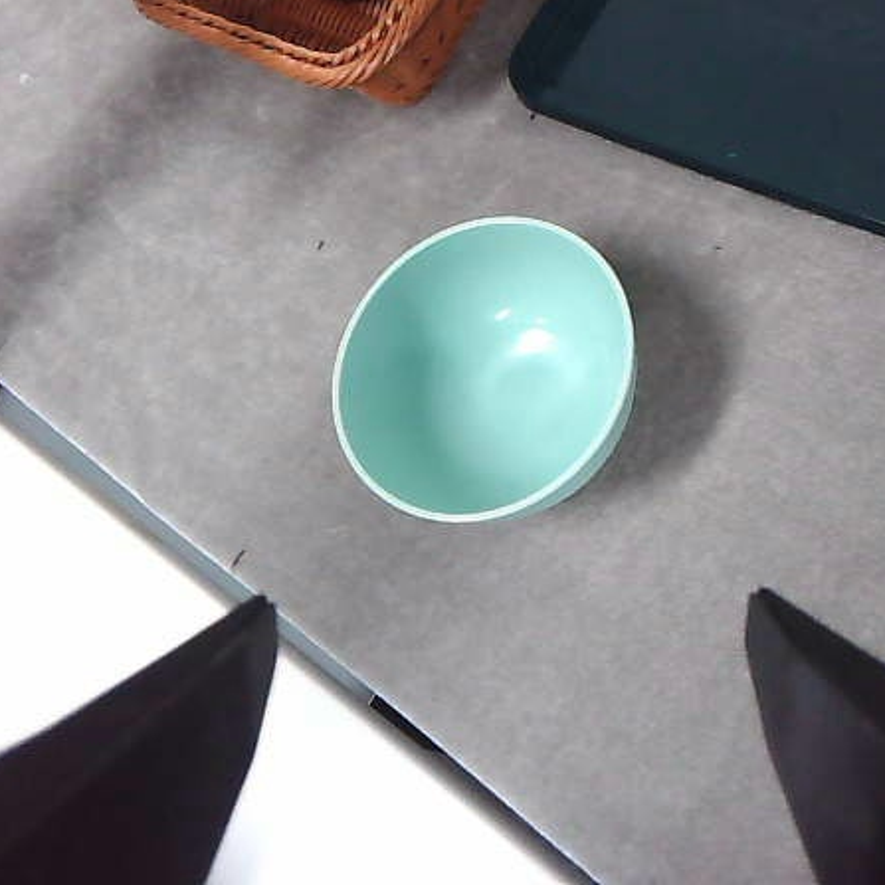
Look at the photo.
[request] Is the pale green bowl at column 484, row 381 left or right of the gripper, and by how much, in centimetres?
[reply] 1.2 cm to the left
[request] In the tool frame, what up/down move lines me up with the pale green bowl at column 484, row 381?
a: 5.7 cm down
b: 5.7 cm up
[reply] a
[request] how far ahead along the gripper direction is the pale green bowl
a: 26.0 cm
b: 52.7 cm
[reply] a
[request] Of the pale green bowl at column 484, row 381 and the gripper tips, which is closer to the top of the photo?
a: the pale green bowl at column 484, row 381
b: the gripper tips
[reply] a
